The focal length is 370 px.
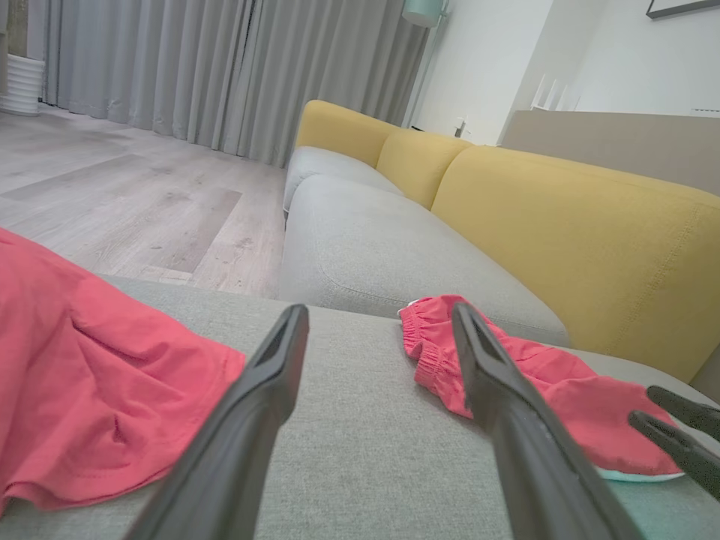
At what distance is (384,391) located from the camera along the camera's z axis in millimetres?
293

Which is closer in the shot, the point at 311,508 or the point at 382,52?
the point at 311,508

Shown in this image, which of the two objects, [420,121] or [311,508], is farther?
[420,121]

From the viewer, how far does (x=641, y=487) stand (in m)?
0.265

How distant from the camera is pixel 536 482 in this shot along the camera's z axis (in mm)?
58

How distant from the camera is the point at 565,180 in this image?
37.08 inches

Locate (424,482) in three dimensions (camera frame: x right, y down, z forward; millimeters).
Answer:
(41, 134, 221)

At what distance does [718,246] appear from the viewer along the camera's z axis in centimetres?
63.1

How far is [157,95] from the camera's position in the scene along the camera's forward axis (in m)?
3.157

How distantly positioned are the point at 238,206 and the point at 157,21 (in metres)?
2.180

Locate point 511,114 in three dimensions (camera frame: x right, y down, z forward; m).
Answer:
(0.758, -0.775, 1.808)

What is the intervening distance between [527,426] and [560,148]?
163.4cm

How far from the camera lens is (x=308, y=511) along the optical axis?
18.6 centimetres

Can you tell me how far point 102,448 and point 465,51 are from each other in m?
2.919

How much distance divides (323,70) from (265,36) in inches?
20.90

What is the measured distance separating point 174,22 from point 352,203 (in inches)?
118.92

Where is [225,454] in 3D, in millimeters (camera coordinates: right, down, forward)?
(-23, 31, 61)

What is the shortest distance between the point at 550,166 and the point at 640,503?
0.984m

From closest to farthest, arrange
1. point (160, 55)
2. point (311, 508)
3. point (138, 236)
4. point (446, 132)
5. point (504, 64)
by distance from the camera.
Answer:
point (311, 508)
point (138, 236)
point (504, 64)
point (446, 132)
point (160, 55)

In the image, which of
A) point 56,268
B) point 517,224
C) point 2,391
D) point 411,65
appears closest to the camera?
point 2,391

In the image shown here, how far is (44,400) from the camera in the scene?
186 mm

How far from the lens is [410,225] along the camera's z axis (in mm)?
1021
